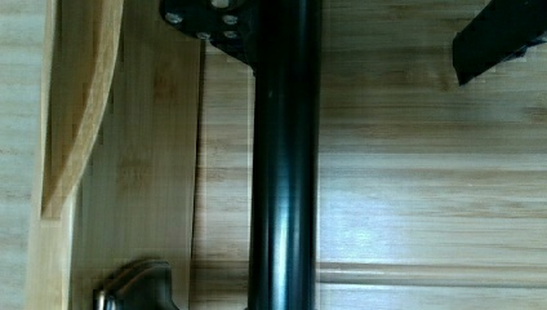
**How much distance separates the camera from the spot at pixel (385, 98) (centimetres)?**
About 19.5 cm

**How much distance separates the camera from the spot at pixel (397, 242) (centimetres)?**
About 19.2 cm

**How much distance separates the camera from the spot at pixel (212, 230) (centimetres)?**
About 20.2 cm

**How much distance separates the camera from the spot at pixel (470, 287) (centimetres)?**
About 18.8 cm

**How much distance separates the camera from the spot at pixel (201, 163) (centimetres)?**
About 20.4 cm

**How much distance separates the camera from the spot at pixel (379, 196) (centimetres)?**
About 19.4 cm

